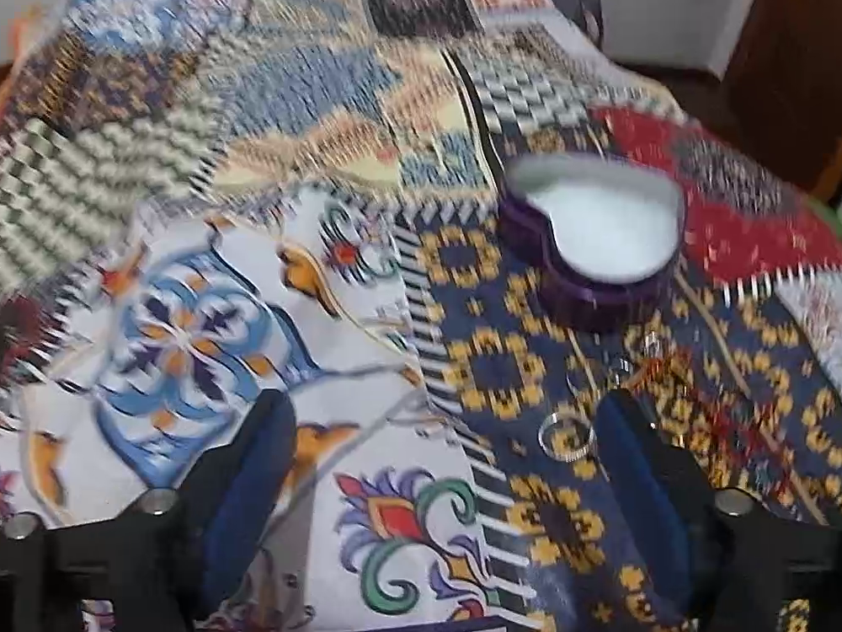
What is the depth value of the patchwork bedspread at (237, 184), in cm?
26.6 centimetres

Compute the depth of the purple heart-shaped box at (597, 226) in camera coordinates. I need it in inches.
9.8 inches

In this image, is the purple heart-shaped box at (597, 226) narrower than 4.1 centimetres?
No

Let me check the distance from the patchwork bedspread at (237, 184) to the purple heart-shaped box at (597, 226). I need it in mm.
192 millimetres

